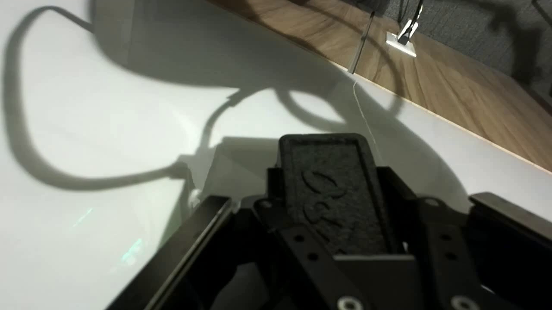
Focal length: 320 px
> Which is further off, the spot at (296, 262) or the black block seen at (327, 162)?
The black block seen at (327, 162).
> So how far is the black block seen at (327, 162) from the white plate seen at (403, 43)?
Approx. 798 millimeters.
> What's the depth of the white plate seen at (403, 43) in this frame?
Approx. 833 millimeters.
